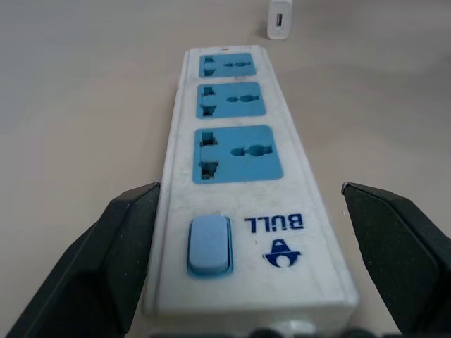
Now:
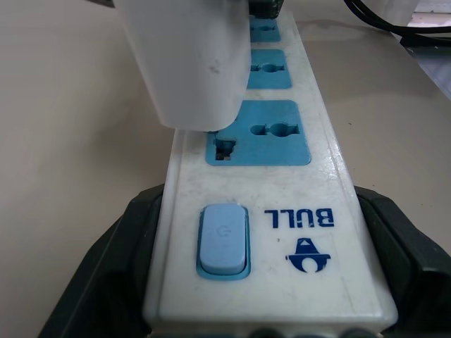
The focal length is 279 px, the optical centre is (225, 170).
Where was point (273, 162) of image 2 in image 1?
moved
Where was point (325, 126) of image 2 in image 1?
moved
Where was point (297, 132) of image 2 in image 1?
moved
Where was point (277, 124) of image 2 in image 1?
moved
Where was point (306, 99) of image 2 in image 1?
moved
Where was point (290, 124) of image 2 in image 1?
moved
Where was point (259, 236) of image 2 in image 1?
moved
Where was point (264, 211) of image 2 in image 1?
moved
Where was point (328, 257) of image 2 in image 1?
moved
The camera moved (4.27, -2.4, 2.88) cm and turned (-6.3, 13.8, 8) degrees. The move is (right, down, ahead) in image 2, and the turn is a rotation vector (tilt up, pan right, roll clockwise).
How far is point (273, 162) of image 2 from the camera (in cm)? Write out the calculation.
In image 1: it moved, so can't triangulate
Estimated depth: about 8.1 cm
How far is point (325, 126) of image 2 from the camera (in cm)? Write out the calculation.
In image 1: it moved, so can't triangulate
Estimated depth: about 9.1 cm
